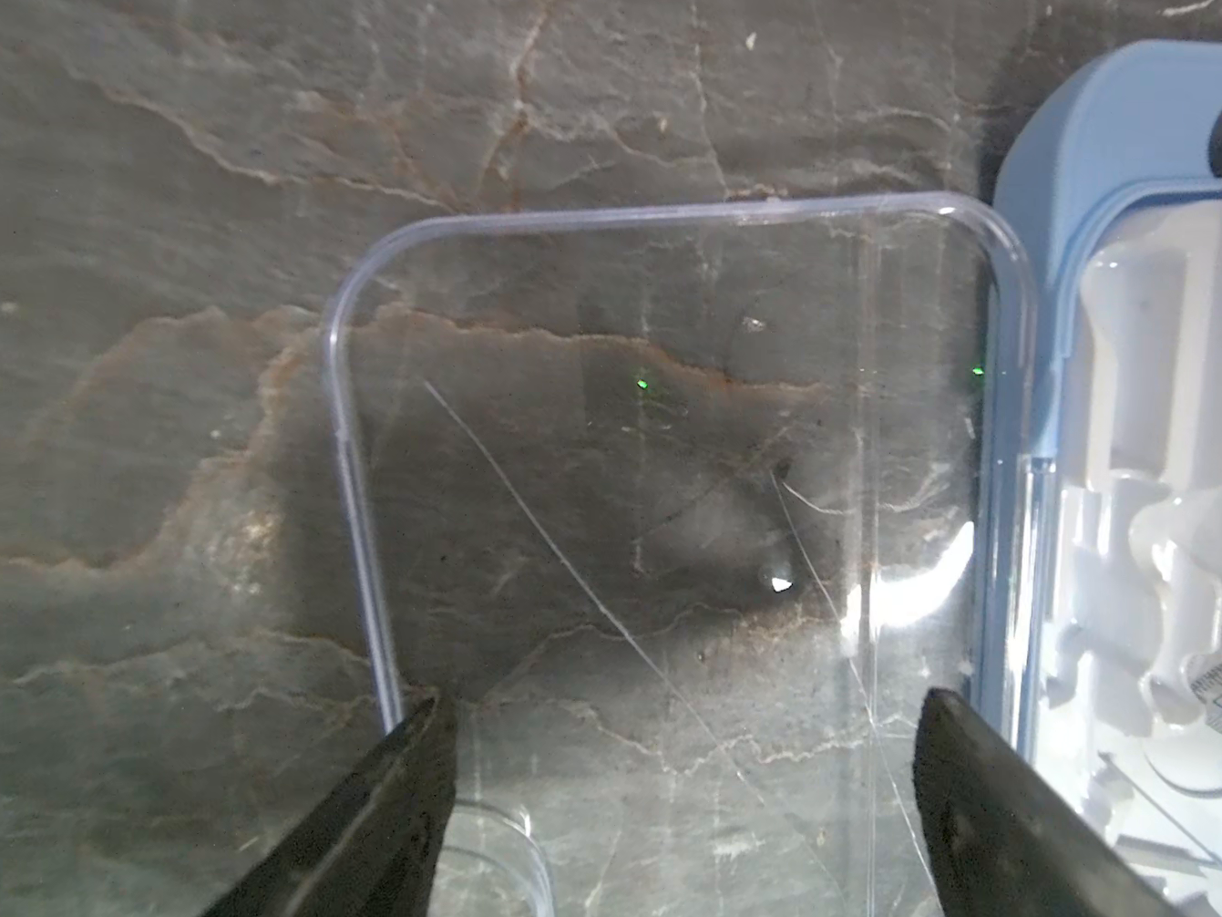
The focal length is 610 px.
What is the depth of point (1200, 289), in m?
0.10
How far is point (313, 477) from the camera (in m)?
0.09
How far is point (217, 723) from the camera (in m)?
0.09
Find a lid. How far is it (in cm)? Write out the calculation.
Position in the image: (679, 423)
Edge pixels: (358, 574), (1015, 574)
Size in the image = 1015 - 358 = 657 px
Real size ≈ 11.0 cm
Depth = focal length * real size / size in the image = 610 * 11.0 / 657 = 10.2 cm
